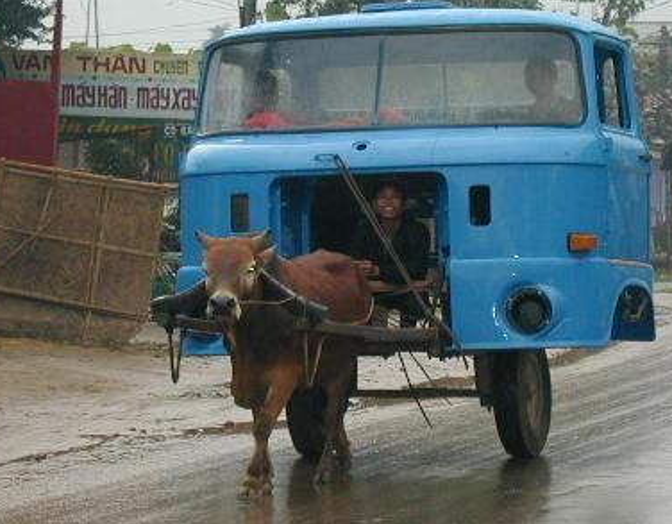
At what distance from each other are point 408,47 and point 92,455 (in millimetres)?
3656

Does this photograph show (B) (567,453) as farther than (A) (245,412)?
No

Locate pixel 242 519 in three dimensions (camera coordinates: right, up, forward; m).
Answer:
(-0.49, -1.35, 10.96)

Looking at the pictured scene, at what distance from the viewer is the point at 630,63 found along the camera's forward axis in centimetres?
1438

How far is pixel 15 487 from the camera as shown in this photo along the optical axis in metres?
12.7

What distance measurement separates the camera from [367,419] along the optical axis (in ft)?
54.8

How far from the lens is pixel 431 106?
516 inches

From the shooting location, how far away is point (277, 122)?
526 inches

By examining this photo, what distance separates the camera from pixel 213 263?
11160 mm

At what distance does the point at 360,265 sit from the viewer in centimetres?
1266

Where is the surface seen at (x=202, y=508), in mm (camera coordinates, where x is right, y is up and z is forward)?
(-731, -1353, 11464)

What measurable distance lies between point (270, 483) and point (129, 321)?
929 cm

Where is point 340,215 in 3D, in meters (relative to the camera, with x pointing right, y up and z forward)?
(0.03, 0.30, 13.74)

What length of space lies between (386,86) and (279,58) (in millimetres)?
773

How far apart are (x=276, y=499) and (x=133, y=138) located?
752 inches

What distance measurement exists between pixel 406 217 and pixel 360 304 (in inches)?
35.6

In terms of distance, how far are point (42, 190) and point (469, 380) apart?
4.65m

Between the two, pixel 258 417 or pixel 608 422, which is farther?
pixel 608 422

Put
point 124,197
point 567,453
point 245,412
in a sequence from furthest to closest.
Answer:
point 124,197
point 245,412
point 567,453

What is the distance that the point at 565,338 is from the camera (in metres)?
12.3

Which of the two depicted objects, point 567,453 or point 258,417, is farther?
point 567,453

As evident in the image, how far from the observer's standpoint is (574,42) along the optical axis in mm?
13136

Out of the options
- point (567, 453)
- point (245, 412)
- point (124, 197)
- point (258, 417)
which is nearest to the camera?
point (258, 417)
